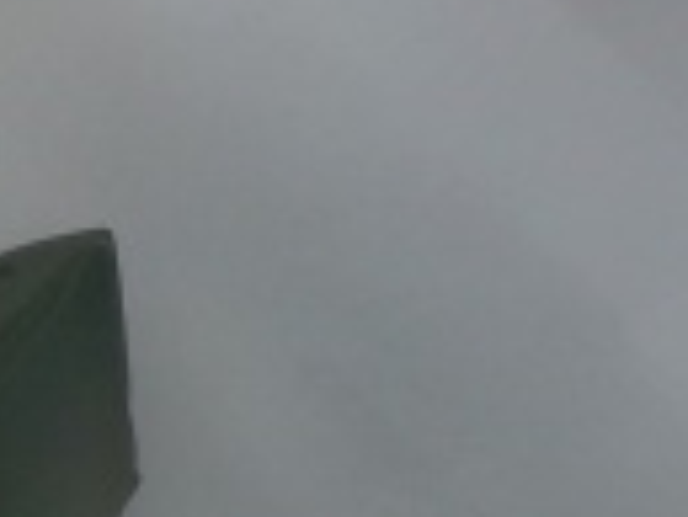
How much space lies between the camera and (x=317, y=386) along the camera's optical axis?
332mm

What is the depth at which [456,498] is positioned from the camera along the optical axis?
1.093ft

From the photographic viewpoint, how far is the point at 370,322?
1.070 ft

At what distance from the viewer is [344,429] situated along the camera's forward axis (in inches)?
13.11

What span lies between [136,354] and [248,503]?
5.3cm

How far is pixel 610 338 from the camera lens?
1.046 ft

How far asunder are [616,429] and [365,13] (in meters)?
0.135

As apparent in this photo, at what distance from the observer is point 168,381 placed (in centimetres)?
33.6

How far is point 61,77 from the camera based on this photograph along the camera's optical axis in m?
0.323

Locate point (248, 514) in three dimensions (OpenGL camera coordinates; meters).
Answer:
(-0.026, -0.073, -0.342)

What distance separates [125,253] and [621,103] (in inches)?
5.59

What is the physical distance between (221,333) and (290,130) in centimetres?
6.0

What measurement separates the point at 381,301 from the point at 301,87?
6.2 cm

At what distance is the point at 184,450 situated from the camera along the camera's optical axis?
34.0 centimetres

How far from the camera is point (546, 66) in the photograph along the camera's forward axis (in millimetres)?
307

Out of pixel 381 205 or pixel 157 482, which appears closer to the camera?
pixel 381 205

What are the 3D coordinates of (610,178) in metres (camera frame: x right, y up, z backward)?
(0.073, 0.022, -0.310)

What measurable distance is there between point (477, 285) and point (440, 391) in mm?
32

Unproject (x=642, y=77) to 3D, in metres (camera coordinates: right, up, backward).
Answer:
(0.081, 0.049, -0.304)
